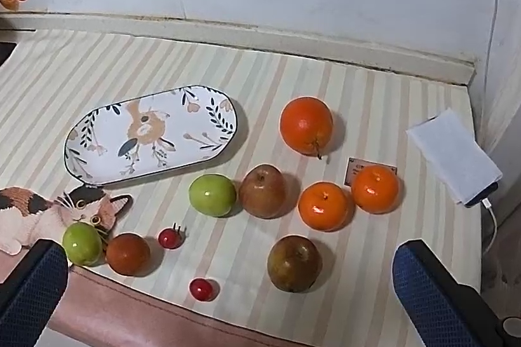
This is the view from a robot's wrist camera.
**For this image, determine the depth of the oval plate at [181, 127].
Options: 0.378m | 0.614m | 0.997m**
0.614m

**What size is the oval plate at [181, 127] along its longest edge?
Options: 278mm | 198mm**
278mm

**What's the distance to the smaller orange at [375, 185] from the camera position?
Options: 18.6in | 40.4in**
18.6in

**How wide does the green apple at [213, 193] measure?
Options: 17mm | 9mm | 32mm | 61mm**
61mm

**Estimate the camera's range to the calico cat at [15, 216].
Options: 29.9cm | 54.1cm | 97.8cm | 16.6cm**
54.1cm

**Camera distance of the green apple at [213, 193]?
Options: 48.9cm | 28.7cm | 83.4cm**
48.9cm

